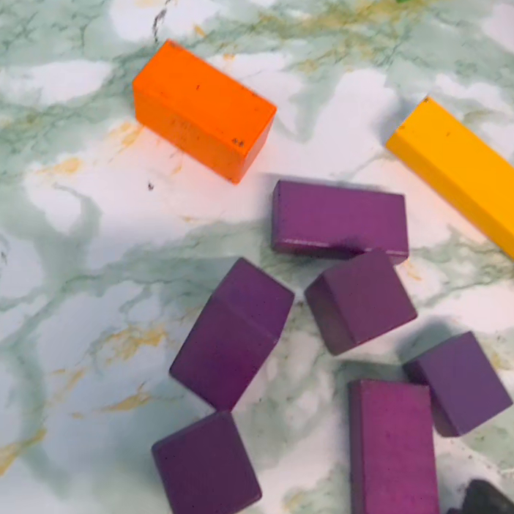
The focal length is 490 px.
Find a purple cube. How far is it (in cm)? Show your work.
Position in the image: (358, 299)
Edges: (316, 320), (399, 279)
Apparent span = √((399 − 316)² + (320 − 279)²) = 93 px
Physical span ≈ 3.6 cm
Distance from the camera = focal length × physical span / apparent span = 490 × 3.6 / 93 = 19.0 cm
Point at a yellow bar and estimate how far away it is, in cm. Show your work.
Position in the image: (466, 170)
Edges: (460, 213), (506, 161)
Apparent span = √((506 − 460)² + (213 − 161)²) = 69 px
Physical span ≈ 3.2 cm
Distance from the camera = focal length × physical span / apparent span = 490 × 3.2 / 69 = 22.7 cm
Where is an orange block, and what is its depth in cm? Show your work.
Position in the image: (197, 106)
Edges: (141, 72), (261, 148)
Apparent span = √((261 − 141)² + (148 − 72)²) = 142 px
Physical span ≈ 6.2 cm
Distance from the camera = focal length × physical span / apparent span = 490 × 6.2 / 142 = 21.4 cm
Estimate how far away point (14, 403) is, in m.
0.193
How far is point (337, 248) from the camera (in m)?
0.216
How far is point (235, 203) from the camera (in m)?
0.233
